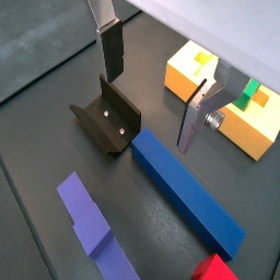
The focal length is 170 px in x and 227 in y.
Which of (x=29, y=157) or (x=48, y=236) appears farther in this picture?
(x=29, y=157)

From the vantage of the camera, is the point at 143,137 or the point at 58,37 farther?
the point at 58,37

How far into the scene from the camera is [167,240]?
27.1 centimetres

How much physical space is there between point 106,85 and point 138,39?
0.684ft

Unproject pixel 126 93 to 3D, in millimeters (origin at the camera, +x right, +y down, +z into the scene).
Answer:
(-25, -83, 409)

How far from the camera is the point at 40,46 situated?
0.444 meters

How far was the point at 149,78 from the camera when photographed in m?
0.432

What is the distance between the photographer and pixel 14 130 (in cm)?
35.9

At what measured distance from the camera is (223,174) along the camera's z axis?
32.0 cm

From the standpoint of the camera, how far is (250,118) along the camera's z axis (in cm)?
30.8

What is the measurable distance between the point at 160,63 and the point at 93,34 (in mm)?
206

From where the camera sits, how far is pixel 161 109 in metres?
0.387

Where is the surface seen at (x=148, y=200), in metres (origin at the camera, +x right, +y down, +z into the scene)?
(0.020, 0.080, 0.298)

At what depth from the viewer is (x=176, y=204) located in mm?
282

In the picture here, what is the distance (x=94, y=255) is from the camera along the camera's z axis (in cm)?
18.6

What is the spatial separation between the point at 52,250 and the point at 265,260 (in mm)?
327

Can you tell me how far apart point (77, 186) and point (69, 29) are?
38.3 centimetres

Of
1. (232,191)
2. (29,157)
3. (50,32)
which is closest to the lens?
(232,191)

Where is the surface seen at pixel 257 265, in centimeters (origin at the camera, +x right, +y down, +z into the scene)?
(18.3, 14.3, 25.6)

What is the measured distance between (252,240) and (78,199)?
0.274 metres

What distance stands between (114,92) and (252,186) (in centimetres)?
29.4

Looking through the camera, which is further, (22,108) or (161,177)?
(22,108)

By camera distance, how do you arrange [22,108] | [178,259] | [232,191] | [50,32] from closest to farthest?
[178,259] → [232,191] → [22,108] → [50,32]
